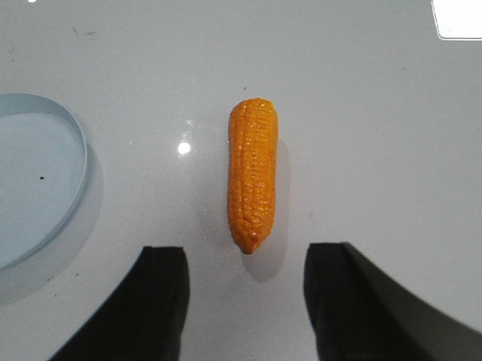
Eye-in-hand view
real length of the corn - 132 millimeters
